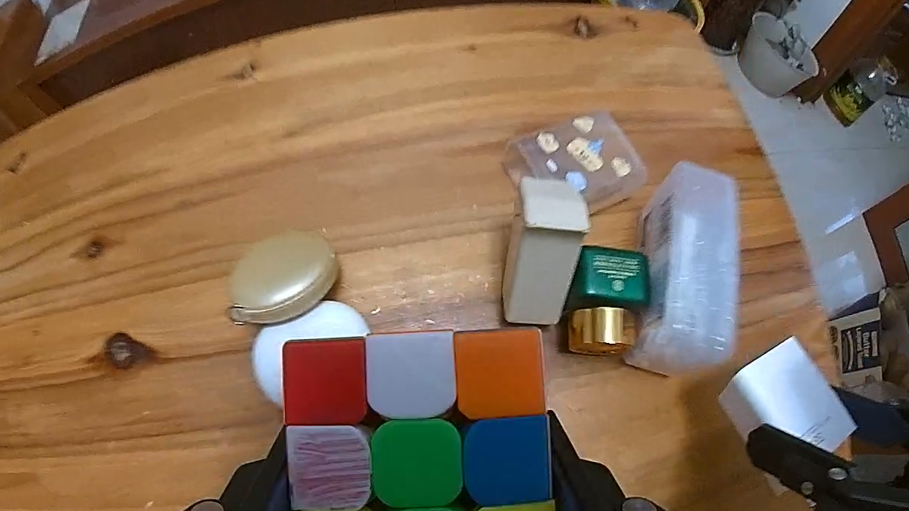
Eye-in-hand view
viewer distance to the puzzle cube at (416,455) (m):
0.08
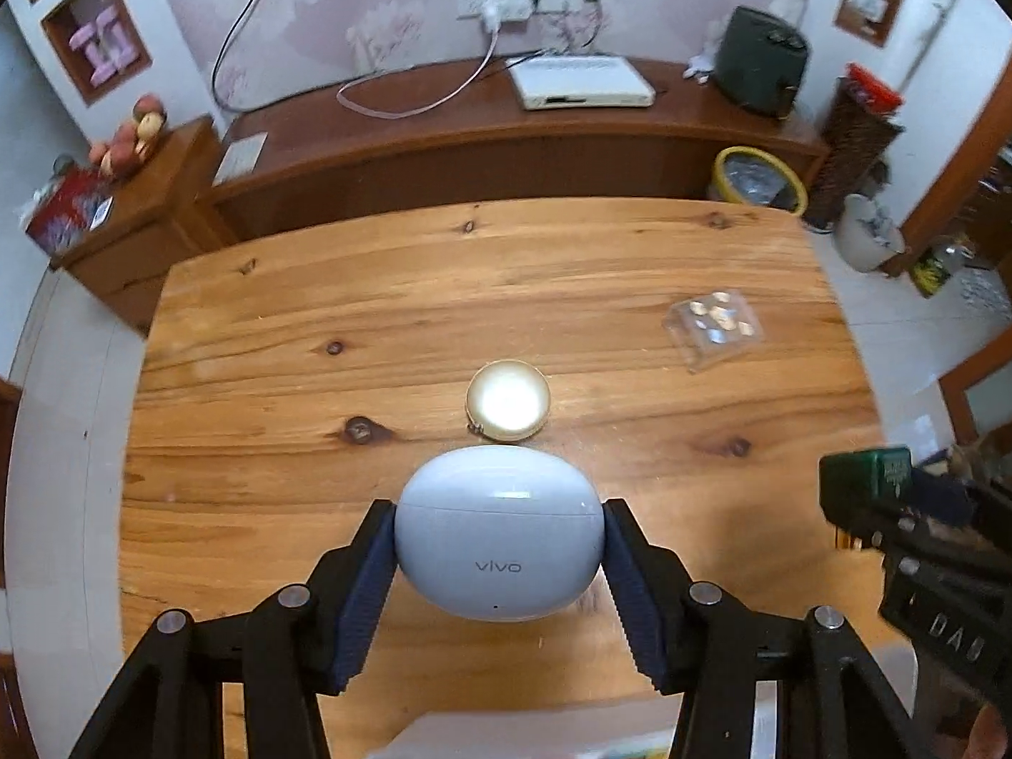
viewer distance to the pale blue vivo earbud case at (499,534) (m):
0.10
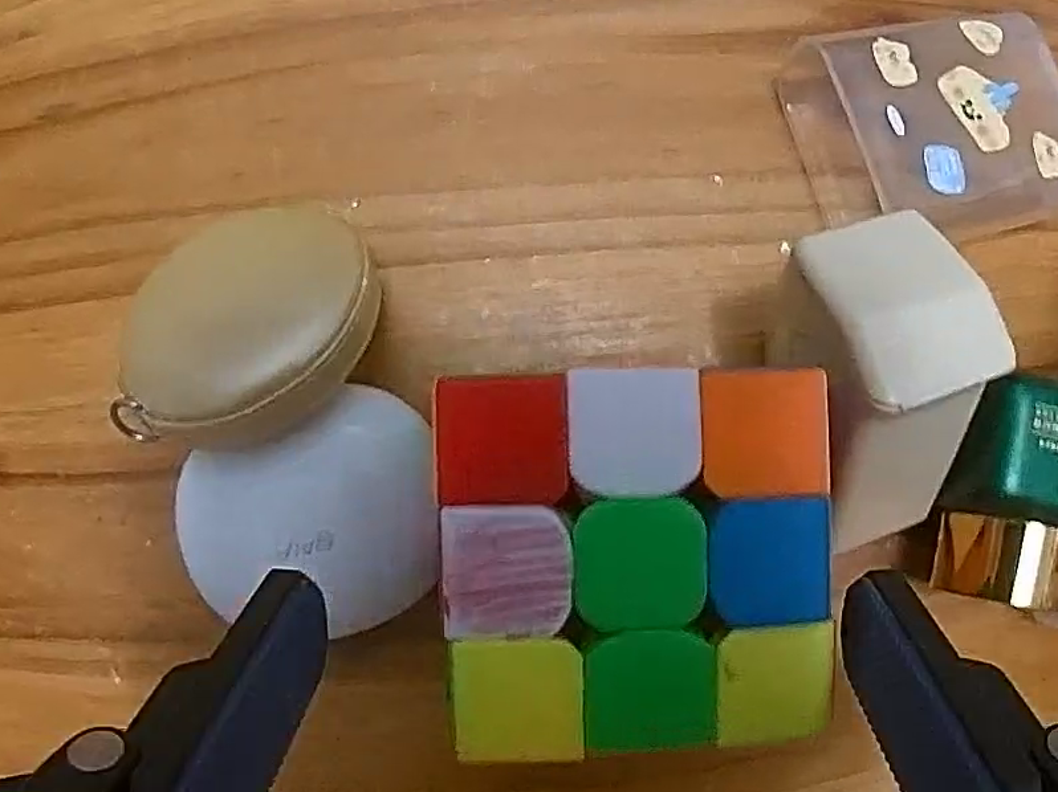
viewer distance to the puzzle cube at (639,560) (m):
0.10
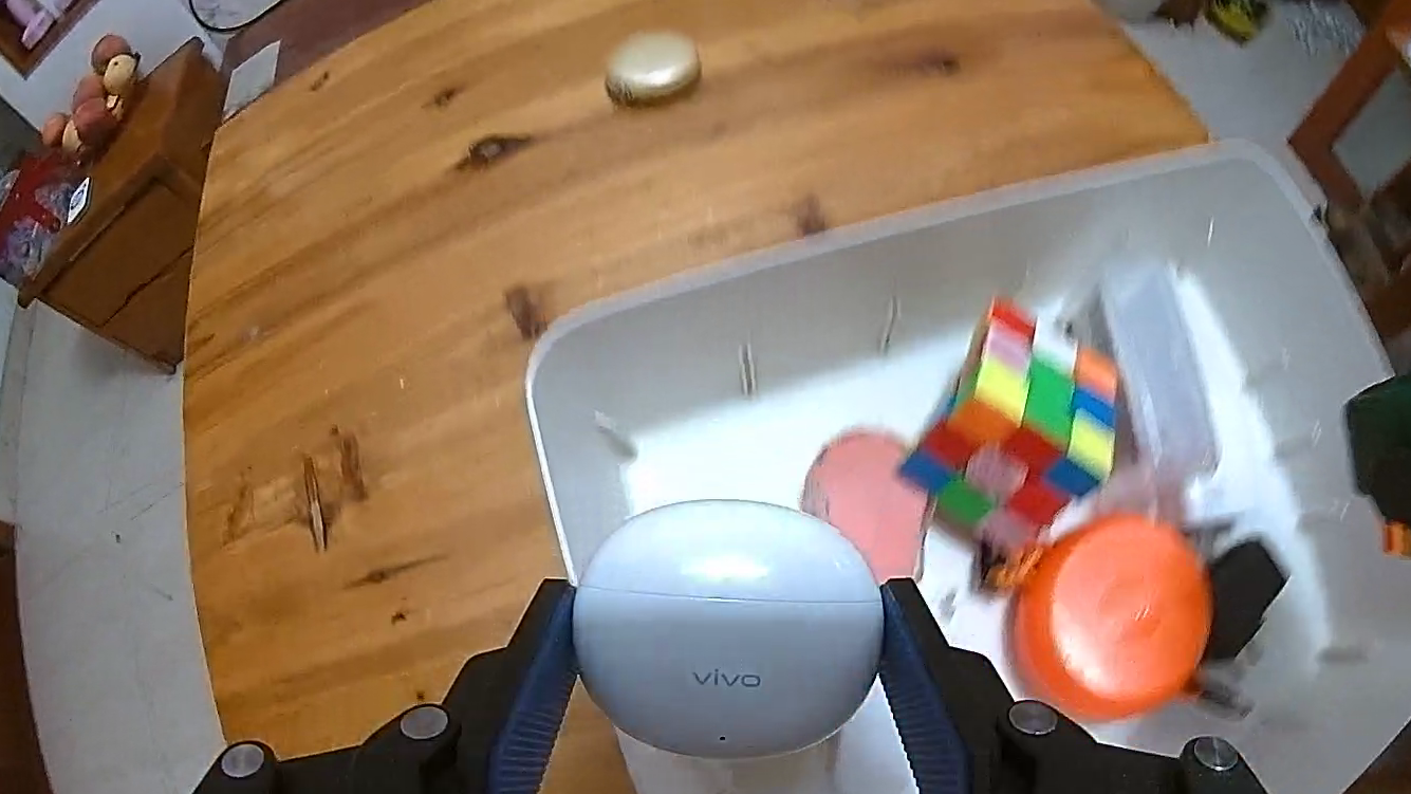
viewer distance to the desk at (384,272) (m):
0.29
